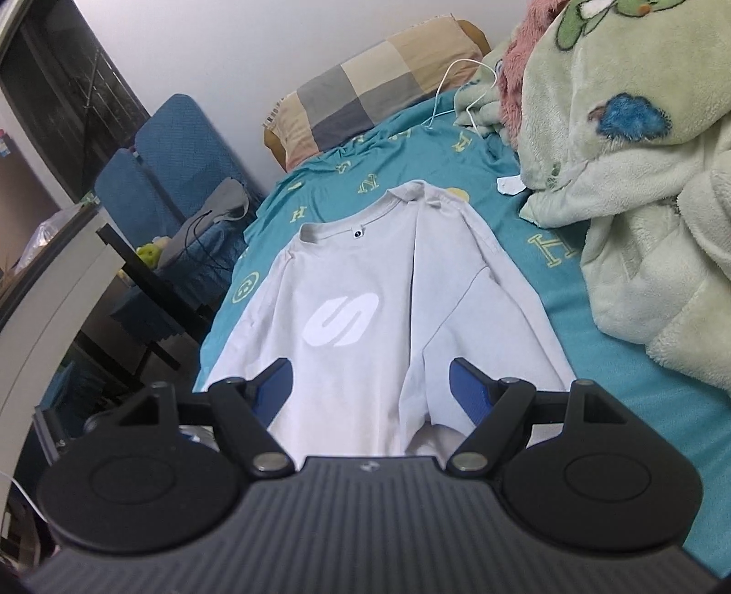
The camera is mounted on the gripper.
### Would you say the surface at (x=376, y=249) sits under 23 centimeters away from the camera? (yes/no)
No.

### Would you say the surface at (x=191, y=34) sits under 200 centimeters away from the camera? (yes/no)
Yes.

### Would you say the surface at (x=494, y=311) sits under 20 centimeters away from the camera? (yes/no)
No.

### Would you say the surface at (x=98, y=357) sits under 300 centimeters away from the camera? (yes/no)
Yes.

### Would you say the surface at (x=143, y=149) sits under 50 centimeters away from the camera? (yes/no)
No.

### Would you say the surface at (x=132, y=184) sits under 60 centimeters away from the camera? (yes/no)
No.

